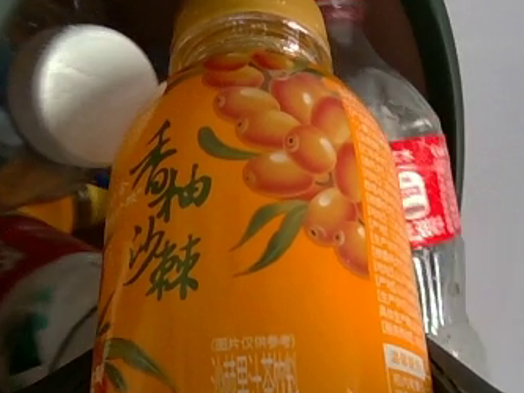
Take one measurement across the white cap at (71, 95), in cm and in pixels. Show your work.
Real size ≈ 3.1 cm
Edges: (36, 150), (114, 32)
Size in pixels = √((114 - 36)² + (150 - 32)²) = 141 px
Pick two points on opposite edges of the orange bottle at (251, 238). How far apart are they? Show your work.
Real size ≈ 5.6 cm
Edges: (106, 238), (406, 238)
Size in pixels = 406 - 106 = 300 px
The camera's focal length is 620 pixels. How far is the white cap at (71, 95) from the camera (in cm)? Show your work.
Depth = focal length · real size / size in pixels = 620 · 3.1 / 141 = 13.6 cm
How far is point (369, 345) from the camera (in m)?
0.097
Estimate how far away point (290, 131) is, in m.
0.108
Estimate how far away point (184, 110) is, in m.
0.113
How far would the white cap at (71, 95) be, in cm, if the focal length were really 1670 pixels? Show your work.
Depth = focal length · real size / size in pixels = 1670 · 3.1 / 141 = 36.7 cm
